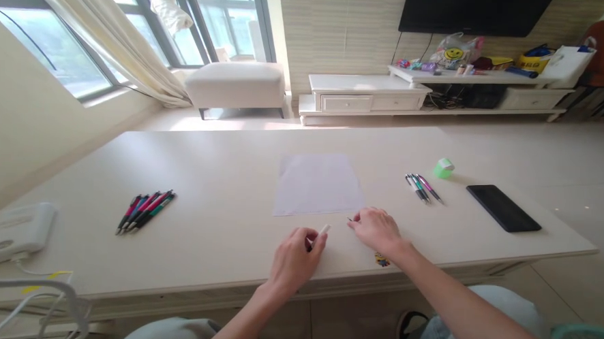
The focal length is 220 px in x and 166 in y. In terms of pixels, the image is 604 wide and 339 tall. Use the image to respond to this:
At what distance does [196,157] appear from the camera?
1766mm

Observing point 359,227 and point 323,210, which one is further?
point 323,210

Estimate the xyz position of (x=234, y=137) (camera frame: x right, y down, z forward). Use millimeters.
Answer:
(-486, -315, 1717)

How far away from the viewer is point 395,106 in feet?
5.313

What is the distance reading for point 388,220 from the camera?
1.184 ft

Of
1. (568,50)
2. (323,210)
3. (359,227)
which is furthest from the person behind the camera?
(568,50)

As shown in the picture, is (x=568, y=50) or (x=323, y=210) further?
(x=568, y=50)

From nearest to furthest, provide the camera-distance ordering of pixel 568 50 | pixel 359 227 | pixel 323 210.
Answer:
1. pixel 359 227
2. pixel 323 210
3. pixel 568 50

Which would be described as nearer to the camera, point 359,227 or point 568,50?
point 359,227

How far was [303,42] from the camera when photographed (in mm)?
1717

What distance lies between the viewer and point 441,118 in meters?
1.872

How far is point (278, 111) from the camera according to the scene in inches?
75.88

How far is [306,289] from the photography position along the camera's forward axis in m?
0.509

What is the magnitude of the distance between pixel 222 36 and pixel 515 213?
4668mm

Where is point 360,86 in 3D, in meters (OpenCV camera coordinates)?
(0.453, -0.830, 1.635)

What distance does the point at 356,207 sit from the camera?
1.589 ft

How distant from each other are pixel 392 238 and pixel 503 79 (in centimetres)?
213.2

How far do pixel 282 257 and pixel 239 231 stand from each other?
1.578m

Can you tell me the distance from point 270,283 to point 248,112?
1.905 metres

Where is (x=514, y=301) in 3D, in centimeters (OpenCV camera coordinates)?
(29.3, 24.1, 24.5)

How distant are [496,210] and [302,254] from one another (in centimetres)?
44.2

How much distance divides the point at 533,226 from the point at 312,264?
0.469m

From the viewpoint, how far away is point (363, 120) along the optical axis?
6.006 feet
